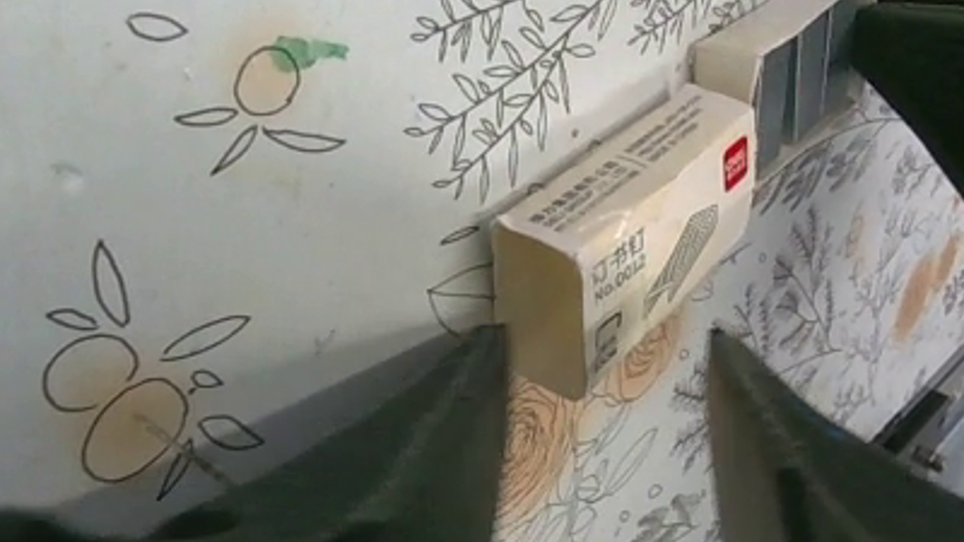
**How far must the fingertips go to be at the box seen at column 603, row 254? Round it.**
2 cm

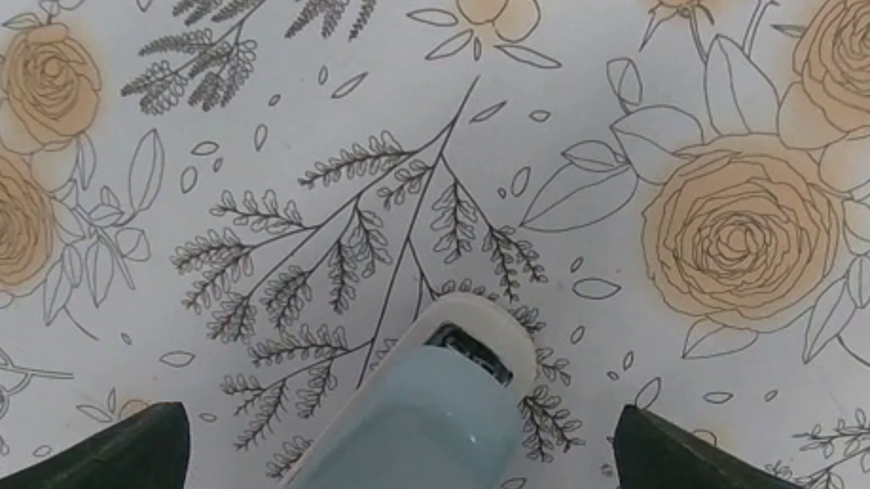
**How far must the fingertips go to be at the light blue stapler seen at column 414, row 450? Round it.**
2 cm

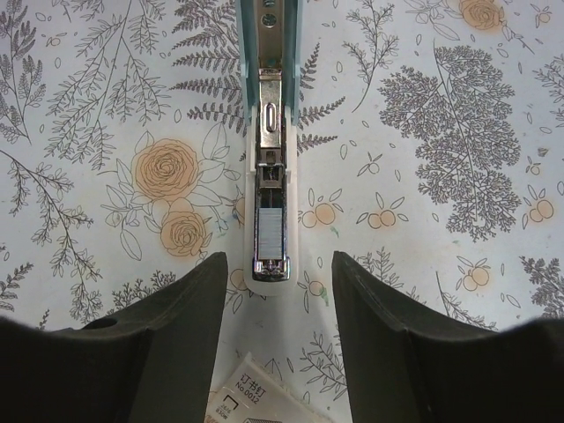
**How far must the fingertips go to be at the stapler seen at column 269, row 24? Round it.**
10 cm

